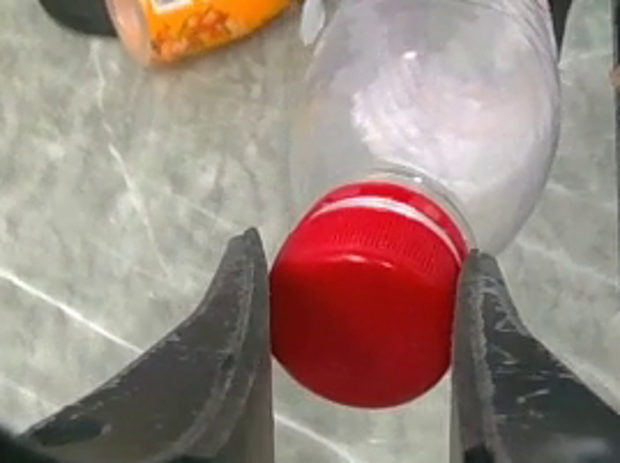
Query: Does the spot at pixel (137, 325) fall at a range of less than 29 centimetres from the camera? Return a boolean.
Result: false
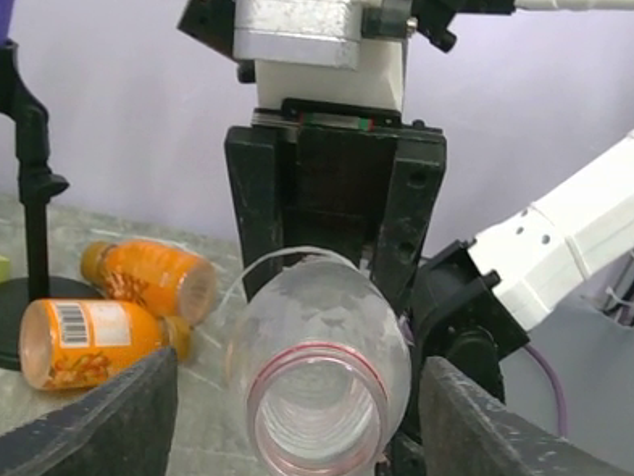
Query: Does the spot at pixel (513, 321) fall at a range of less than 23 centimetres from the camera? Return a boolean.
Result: false
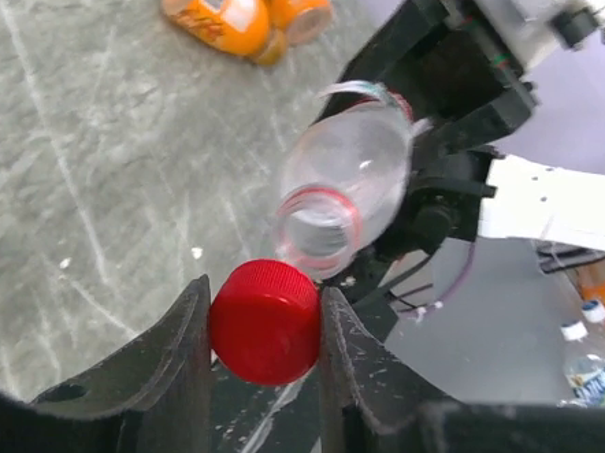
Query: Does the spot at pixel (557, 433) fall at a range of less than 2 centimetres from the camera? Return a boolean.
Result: false
